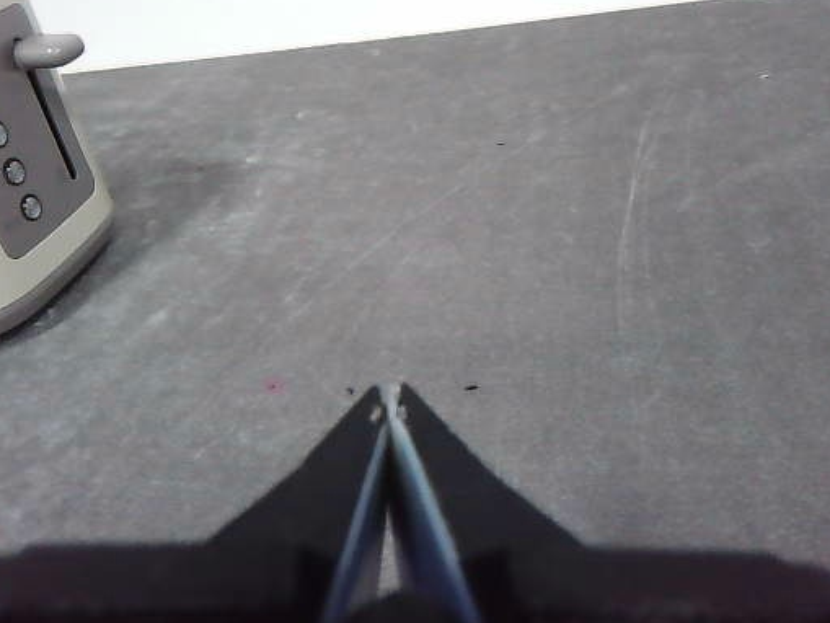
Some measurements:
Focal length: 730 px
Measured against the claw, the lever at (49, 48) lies left.
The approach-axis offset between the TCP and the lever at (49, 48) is 0.276 metres.
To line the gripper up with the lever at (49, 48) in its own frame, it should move 0.168 metres left and 0.038 metres up.
